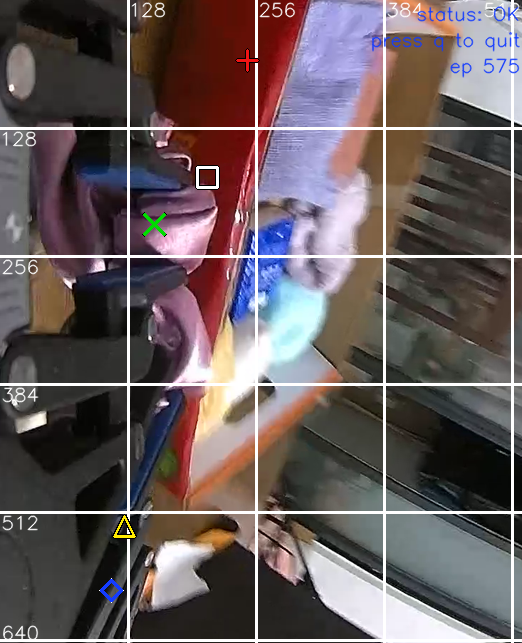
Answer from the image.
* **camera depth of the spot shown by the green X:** 0.140 m
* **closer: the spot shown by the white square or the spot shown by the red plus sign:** the spot shown by the red plus sign
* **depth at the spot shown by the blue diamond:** 0.173 m
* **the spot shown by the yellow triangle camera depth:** 0.194 m
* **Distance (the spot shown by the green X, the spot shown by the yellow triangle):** 0.123 m
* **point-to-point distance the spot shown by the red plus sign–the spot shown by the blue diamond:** 0.213 m
